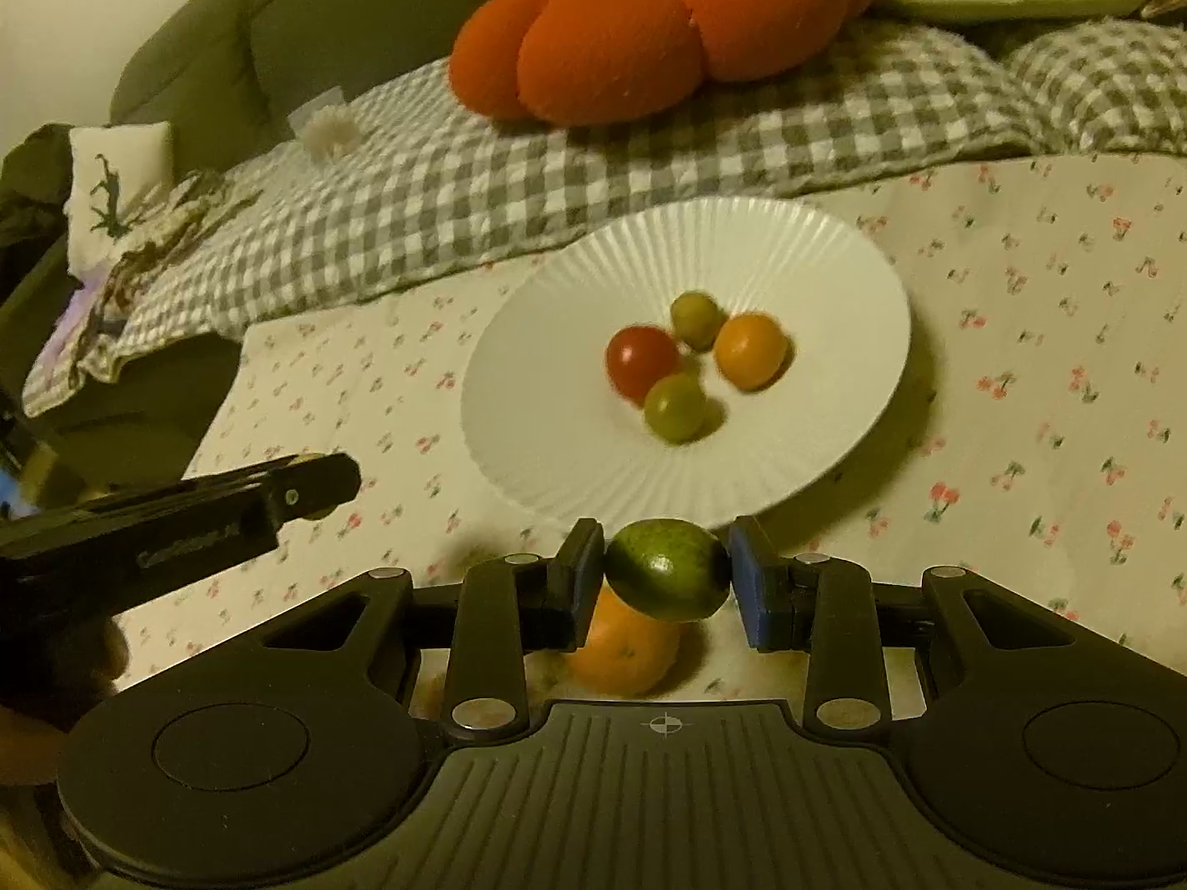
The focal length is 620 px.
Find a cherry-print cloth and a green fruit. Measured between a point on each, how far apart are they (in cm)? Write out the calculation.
Cherry-print cloth: pixel (1104, 429), depth ≈ 21.9 cm
Green fruit: pixel (668, 568), depth ≈ 12.3 cm
Offset in the image plane ≈ 18.8 cm
Depth offset = 21.9 - 12.3 = 9.6 cm
Distance = √(offset in the image plane² + depth offset²) = √(18.8² + 9.6²) = 21.1 cm
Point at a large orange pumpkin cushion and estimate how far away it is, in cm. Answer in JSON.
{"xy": [738, 0], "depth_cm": 34.1}
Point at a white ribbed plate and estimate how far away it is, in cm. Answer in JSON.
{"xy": [548, 429], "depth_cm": 28.7}
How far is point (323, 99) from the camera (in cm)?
56.7
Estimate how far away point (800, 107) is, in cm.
38.7
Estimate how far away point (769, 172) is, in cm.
37.8
